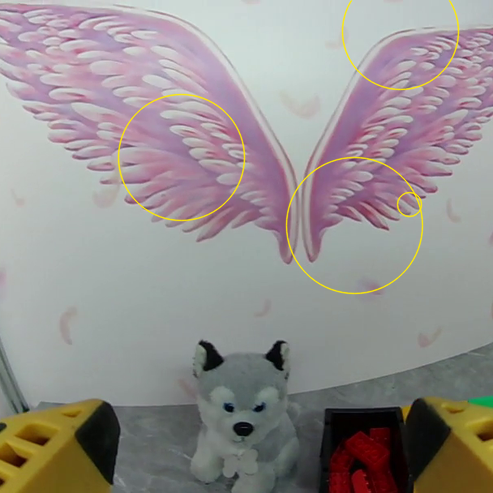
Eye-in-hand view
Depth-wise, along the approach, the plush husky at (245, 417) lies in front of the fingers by sixteen centimetres.
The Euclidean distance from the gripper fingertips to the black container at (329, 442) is thirty-eight centimetres.
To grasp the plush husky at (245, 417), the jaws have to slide left.
